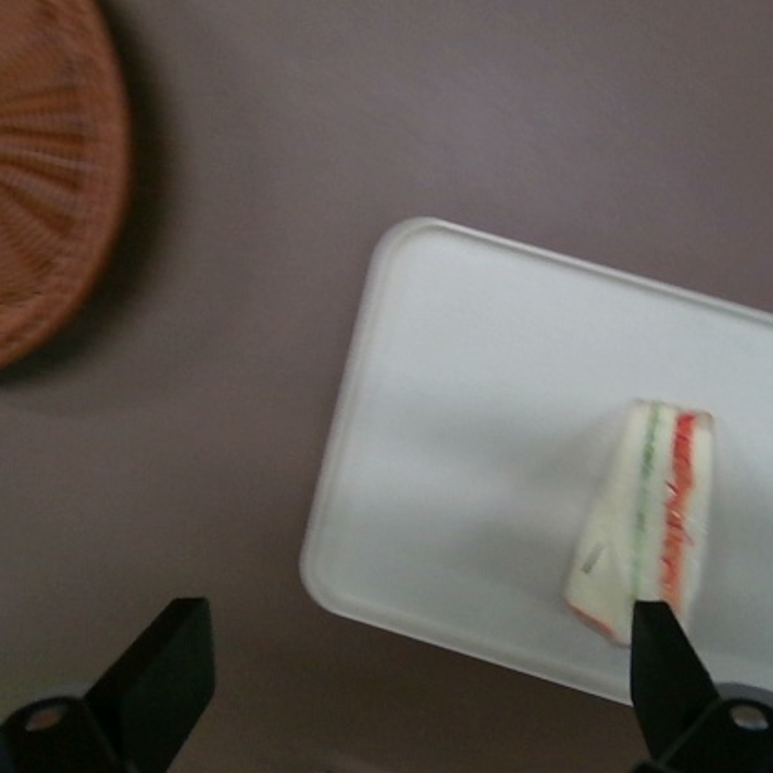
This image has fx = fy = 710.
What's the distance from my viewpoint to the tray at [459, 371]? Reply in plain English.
The depth of the tray at [459, 371] is 439 millimetres.

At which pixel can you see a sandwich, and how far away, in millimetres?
[645, 518], 401 millimetres

